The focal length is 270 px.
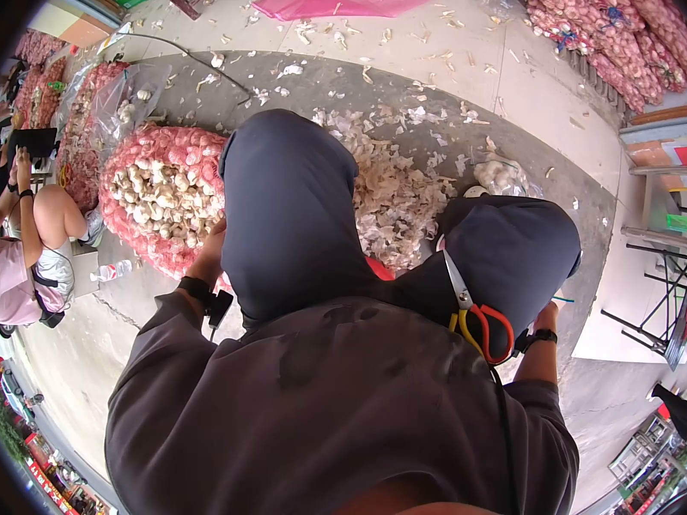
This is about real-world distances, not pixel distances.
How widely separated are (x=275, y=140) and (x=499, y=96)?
2.855 ft

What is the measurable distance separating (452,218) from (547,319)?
0.38m

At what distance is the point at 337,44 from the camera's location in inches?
27.81

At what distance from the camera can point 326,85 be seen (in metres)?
0.74

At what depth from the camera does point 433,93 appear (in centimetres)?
72.3

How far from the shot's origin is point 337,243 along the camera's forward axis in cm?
38.3

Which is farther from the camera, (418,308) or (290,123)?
(418,308)

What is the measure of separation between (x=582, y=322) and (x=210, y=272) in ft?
4.72

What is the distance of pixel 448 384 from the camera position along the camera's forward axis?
0.20m

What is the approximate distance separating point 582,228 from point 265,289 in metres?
1.18

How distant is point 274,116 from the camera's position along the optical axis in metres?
0.30

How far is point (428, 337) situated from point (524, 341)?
378 mm

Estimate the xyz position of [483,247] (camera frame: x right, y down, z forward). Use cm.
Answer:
(20.9, -1.5, 35.7)

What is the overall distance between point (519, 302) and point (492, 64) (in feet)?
2.97

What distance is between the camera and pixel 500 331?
0.33 m

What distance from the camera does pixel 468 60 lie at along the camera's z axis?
0.68m

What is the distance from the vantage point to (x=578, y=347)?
855 mm

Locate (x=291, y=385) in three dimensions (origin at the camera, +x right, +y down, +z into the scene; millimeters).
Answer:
(-39, 93, 174)

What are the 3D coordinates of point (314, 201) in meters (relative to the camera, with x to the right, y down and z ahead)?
(-0.037, -0.072, 0.337)
